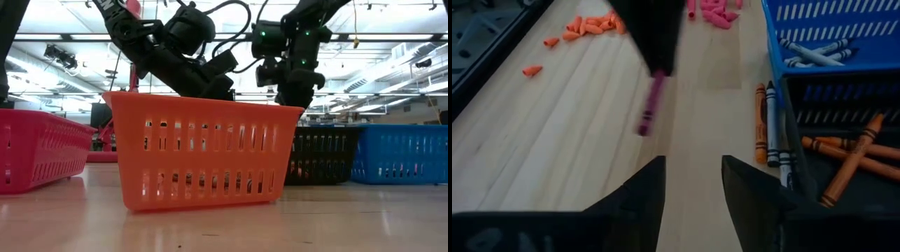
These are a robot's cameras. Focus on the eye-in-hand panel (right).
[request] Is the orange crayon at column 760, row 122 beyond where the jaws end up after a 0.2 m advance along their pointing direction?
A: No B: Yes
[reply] A
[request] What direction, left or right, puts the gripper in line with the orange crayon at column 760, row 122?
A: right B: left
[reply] A
